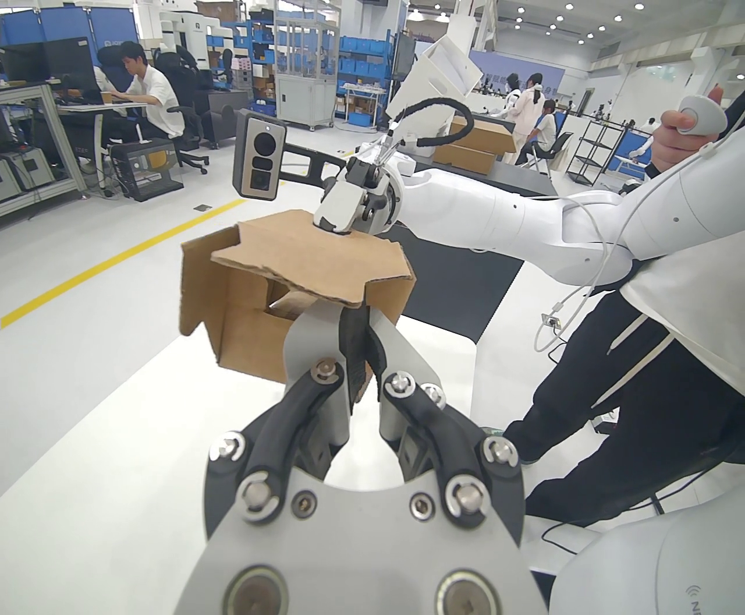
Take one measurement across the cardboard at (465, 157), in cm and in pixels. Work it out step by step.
True span: about 20.8 cm
Opposite edges: (435, 150), (492, 165)
Span in the image = sqrt((492 - 435)^2 + (165 - 150)^2) = 59 px
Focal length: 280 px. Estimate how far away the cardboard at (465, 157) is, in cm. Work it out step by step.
Distance from the camera = focal length * true span / span in the image = 280 * 20.8 / 59 = 98.7 cm
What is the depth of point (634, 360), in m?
0.550
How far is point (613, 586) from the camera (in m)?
0.234
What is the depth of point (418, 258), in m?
1.187
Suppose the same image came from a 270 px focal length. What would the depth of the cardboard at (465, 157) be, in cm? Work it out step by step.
Distance from the camera = focal length * true span / span in the image = 270 * 20.8 / 59 = 95.2 cm
